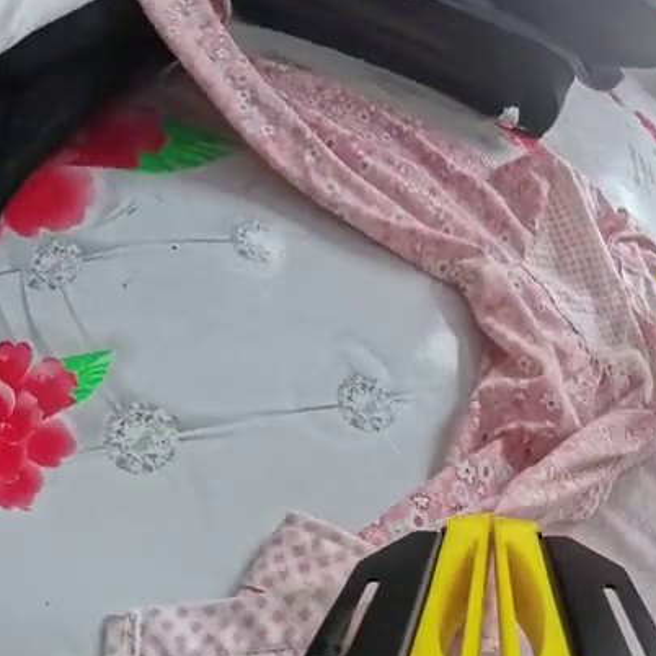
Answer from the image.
How far is the white quilted cover located at <203, 374> from me, looking through this camera (millimetres)? Roughly is fine.
=> 283
The spot at pixel <604, 451> — depth (millimetres)? Roughly is fine.
=> 334
Please report the distance between the lens and the spot at pixel <436, 470>. I need it in millimetres. Roughly is fine.
=> 287
In terms of distance to the camera, which is greater: the spot at pixel <537, 454> or the spot at pixel <106, 617>?
=> spot at pixel <537, 454>
